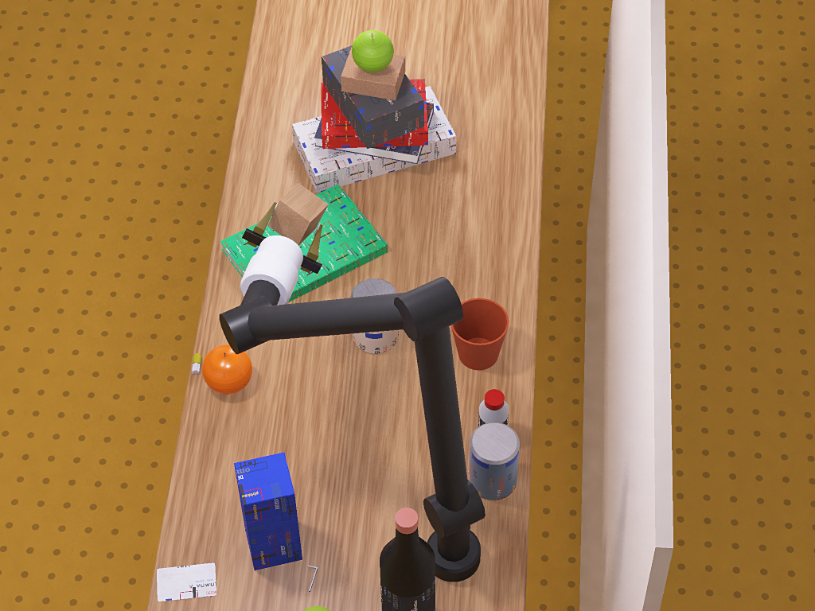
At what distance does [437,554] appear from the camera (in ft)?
8.48

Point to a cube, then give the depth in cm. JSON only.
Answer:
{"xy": [298, 214], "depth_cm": 259.7}

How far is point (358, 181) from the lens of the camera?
3062mm

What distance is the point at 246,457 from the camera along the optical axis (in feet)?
8.96

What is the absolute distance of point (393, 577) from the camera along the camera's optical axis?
2.39 m

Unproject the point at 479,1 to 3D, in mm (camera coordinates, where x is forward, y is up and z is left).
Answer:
(3325, 570, -135)

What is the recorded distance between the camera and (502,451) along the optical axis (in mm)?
2602

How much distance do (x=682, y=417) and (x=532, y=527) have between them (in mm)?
422

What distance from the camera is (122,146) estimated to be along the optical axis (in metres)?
4.25

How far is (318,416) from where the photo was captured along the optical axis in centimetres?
277.3

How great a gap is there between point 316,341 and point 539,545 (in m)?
0.94

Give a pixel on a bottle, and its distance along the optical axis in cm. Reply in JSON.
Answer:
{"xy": [407, 568], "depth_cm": 237.4}

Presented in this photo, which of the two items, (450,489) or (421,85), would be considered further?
(421,85)

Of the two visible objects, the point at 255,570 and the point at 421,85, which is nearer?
the point at 255,570

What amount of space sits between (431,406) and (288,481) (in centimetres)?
27.7

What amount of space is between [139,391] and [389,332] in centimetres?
117.0

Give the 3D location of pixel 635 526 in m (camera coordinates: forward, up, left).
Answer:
(2.259, -0.281, -0.290)

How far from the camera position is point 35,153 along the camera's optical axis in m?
4.24
